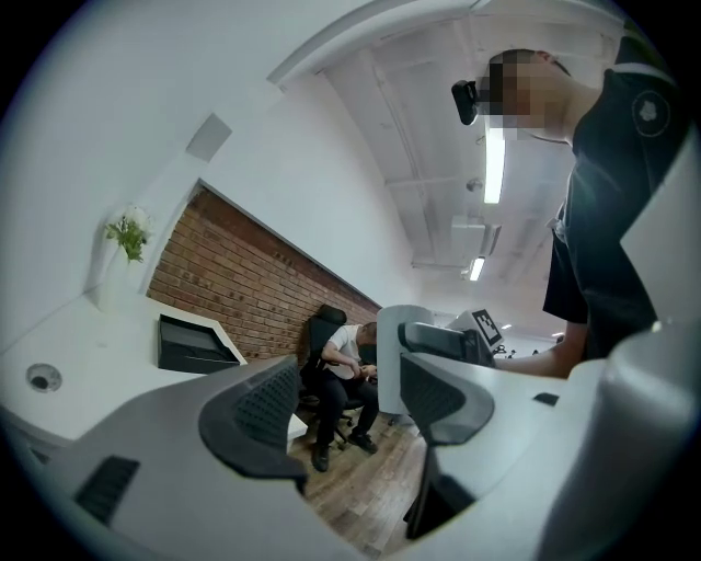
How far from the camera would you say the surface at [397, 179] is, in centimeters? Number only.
211.4
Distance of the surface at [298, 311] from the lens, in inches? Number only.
57.3
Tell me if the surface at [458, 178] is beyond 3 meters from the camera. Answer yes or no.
no
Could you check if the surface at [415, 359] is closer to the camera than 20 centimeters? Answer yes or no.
yes
